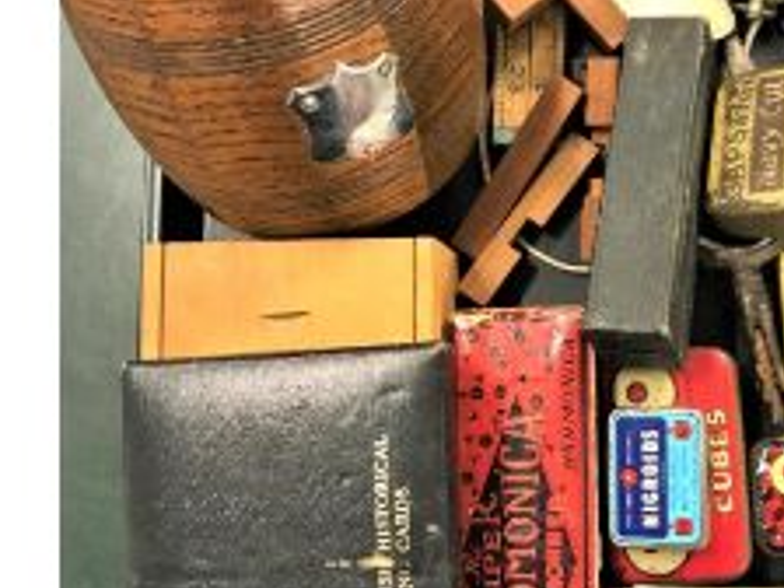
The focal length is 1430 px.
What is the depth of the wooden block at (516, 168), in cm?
57.3
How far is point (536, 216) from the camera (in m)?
0.574
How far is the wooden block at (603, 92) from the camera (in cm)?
57.0
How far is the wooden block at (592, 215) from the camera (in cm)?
57.5
